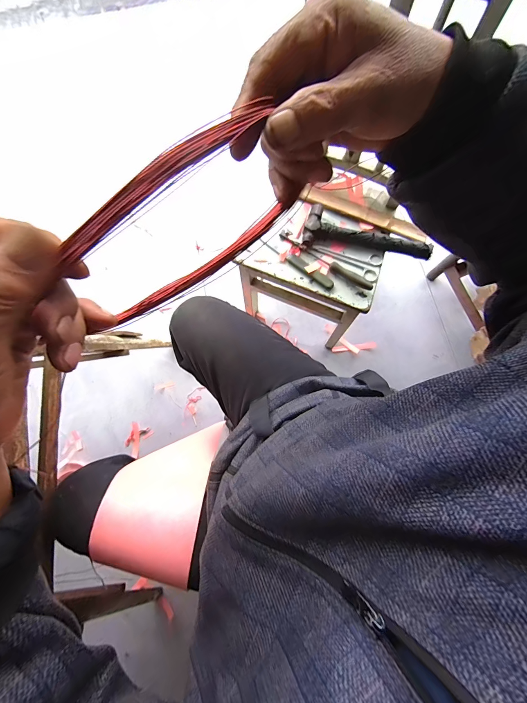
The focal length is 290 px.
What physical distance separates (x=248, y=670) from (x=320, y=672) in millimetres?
79

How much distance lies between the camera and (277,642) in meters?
0.210

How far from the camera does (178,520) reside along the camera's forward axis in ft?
1.520

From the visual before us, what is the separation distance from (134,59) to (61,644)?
207.7 centimetres

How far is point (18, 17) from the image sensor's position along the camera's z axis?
5.208 ft

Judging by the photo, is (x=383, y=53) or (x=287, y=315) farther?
(x=287, y=315)

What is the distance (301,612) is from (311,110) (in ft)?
1.074

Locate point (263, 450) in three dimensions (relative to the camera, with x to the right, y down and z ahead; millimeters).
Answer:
(0, 116, 342)

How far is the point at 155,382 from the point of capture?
1006 mm

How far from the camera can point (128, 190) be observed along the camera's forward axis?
0.497ft

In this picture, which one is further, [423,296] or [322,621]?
[423,296]

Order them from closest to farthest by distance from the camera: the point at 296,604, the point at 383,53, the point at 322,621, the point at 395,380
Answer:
the point at 383,53, the point at 322,621, the point at 296,604, the point at 395,380

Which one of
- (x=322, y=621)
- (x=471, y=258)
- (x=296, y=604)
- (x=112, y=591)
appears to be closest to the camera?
(x=322, y=621)

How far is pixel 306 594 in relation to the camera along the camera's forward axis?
213mm

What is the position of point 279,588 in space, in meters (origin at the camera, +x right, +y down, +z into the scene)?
(0.012, 0.182, 0.224)

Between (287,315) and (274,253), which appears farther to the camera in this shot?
(287,315)

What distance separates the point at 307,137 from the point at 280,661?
340 mm

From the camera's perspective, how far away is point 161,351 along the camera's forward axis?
101.3cm

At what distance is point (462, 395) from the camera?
0.730 feet

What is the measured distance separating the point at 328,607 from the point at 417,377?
3.042 feet

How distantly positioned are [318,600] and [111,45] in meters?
2.259

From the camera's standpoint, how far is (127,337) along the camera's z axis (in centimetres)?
79.1

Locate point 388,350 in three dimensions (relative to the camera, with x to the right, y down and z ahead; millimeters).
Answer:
(442, -2, 1030)
